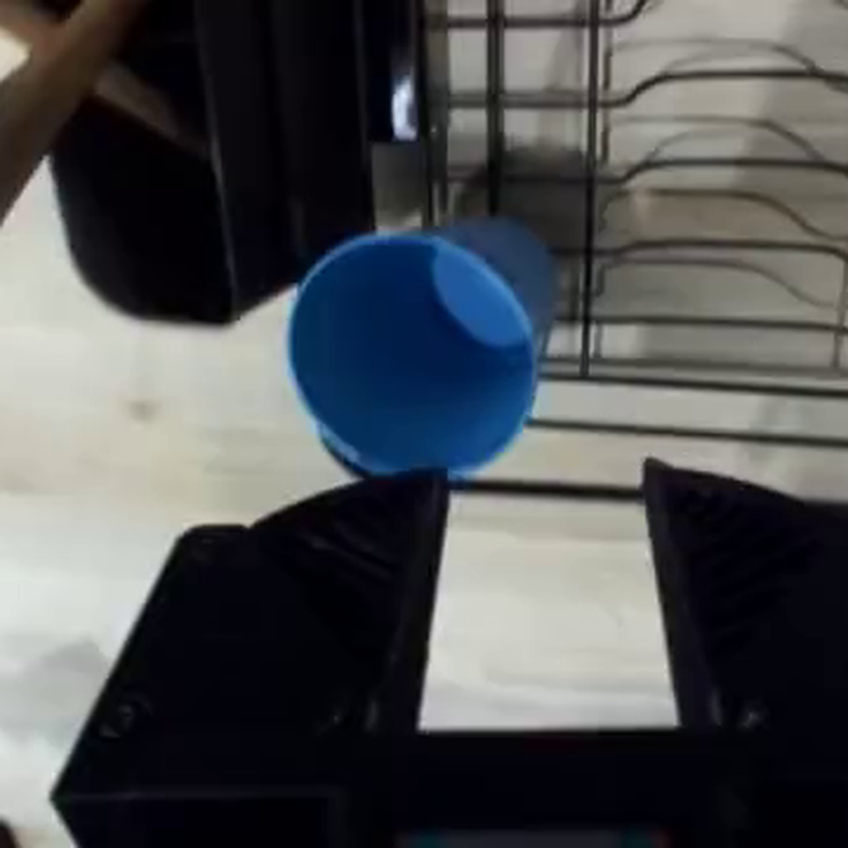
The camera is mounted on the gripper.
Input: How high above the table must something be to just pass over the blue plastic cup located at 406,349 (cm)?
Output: about 12.0 cm
